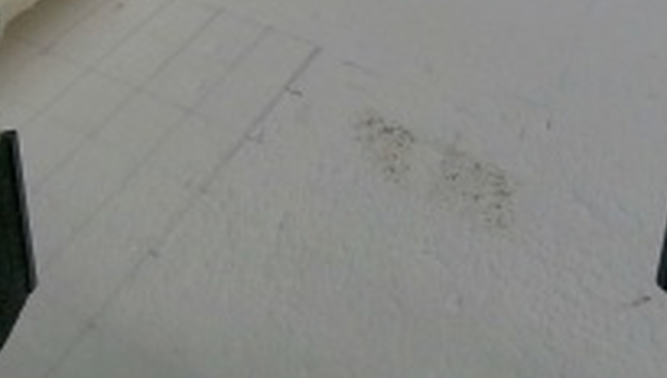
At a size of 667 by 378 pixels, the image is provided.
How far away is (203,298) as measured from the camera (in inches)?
6.73

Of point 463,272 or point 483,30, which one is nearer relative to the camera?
point 463,272

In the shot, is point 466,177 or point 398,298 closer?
point 398,298

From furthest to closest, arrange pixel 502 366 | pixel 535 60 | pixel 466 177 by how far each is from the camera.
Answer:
1. pixel 535 60
2. pixel 466 177
3. pixel 502 366

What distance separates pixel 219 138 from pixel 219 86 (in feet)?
0.075

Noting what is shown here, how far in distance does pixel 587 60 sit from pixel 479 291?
0.105 metres

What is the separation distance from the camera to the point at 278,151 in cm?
20.4

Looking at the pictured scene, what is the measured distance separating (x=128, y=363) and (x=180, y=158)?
6.3cm

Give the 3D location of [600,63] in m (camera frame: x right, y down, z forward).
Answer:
(0.088, -0.042, 0.241)

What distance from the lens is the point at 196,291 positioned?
172 mm

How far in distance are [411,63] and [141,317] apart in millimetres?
121

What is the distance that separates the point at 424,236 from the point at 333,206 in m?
0.025

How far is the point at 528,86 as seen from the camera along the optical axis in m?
0.231

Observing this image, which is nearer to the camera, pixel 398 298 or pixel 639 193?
pixel 398 298

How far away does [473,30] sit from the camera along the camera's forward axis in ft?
0.814

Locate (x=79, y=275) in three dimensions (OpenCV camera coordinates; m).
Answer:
(-0.063, 0.021, 0.171)

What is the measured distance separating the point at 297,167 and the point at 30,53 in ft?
0.325

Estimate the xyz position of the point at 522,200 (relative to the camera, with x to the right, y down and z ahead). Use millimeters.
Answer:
(51, 3, 200)

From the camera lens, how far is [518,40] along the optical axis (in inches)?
9.69

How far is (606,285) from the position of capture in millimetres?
184

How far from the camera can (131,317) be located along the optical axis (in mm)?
166

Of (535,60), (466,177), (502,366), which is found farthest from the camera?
(535,60)

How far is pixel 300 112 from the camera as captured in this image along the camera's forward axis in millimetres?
215
